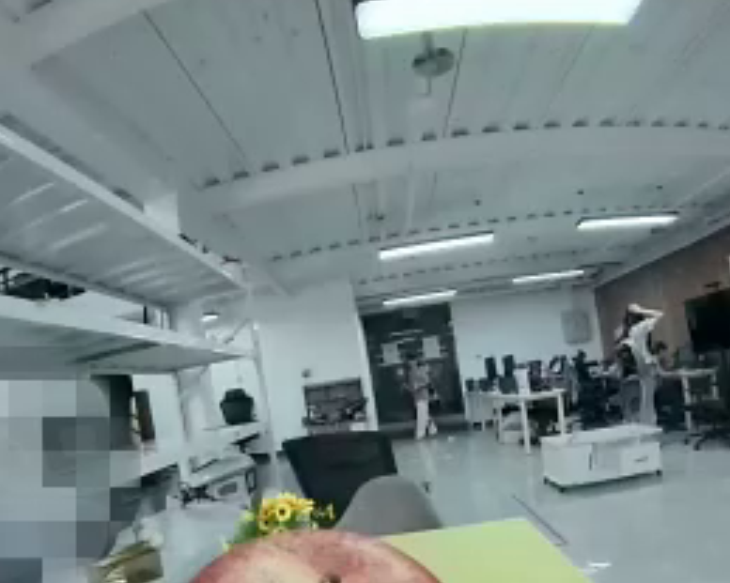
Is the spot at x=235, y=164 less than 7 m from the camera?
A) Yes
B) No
A)
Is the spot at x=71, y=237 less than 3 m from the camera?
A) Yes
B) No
A)
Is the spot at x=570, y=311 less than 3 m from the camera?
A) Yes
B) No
B)
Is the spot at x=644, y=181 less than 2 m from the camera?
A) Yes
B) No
B)
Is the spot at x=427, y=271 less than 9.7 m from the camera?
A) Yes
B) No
A)
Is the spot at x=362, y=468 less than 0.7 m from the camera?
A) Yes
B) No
B)
